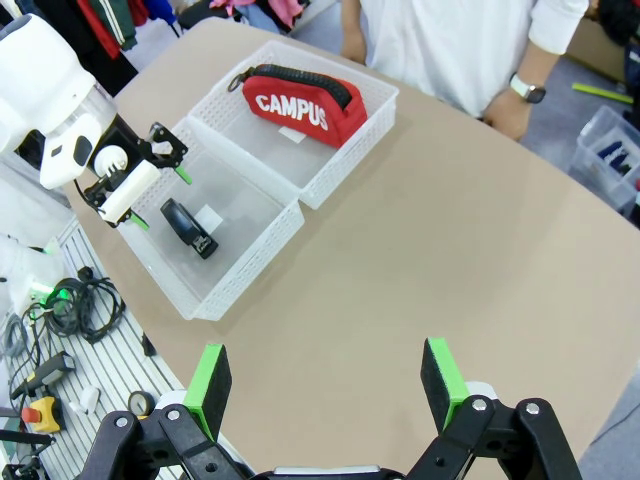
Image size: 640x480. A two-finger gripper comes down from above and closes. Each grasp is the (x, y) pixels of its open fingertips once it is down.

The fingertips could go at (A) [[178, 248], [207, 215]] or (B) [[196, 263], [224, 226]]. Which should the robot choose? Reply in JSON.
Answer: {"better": "A", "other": "off_balance"}

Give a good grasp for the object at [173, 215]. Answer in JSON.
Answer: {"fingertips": [[179, 242], [202, 217]]}

